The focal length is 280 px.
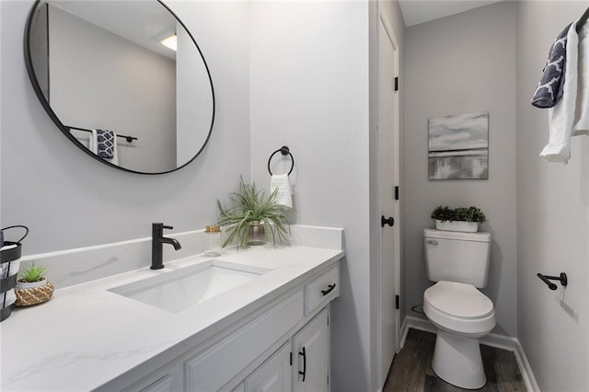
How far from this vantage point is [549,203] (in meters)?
1.33

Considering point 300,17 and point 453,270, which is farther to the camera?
point 453,270

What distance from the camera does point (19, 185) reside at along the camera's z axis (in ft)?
2.61

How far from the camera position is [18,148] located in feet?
2.62

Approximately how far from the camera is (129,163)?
41.8 inches

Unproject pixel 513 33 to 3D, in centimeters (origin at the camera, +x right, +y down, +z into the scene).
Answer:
(160, -119, 206)

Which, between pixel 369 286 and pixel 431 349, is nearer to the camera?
pixel 369 286

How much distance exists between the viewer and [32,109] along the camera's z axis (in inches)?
32.6

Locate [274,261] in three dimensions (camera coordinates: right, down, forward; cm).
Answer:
(-8, 27, 118)

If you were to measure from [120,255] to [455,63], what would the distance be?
2.60 meters

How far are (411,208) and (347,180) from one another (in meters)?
1.27

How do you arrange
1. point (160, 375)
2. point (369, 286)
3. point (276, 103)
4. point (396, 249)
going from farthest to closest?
point (396, 249) → point (276, 103) → point (369, 286) → point (160, 375)

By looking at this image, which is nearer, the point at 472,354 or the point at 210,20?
the point at 210,20

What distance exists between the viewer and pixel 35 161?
83 cm

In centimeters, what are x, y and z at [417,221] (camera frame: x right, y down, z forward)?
(103, 21, 238)

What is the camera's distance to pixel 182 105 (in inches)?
50.9

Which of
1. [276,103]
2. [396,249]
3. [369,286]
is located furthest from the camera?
[396,249]

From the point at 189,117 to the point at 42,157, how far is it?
60 centimetres

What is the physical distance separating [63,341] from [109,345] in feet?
0.33

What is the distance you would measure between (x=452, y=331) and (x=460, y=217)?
0.85m

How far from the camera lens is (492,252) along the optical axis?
2125mm

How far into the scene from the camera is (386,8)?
172cm

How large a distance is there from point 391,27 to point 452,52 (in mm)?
774
